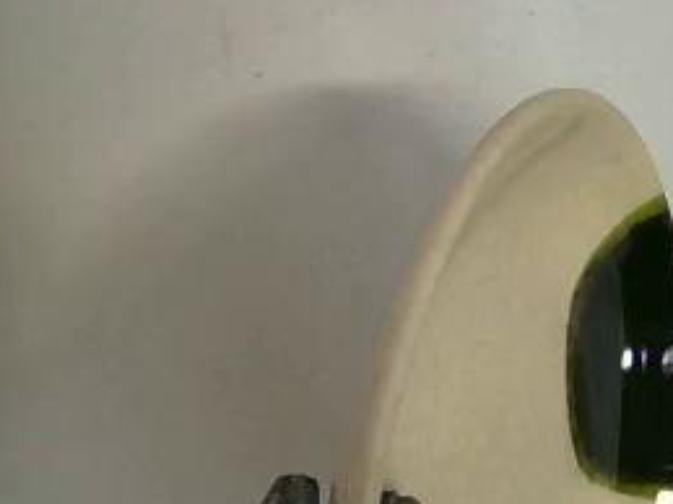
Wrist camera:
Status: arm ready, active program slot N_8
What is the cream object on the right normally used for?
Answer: It looks like a dish, which is normally used for holding or serving food.
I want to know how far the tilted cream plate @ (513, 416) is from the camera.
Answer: 0.195 m from the camera.
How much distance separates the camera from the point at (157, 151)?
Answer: That's 0.208 m.
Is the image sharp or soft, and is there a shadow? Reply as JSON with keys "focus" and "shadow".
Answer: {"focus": "soft", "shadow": true}
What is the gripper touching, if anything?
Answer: Apparently the rim of the cream dish
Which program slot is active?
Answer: N_8
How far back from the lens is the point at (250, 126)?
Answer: Maybe 0.221 m.
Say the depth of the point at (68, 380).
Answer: It's roughly 0.201 m from the lens.
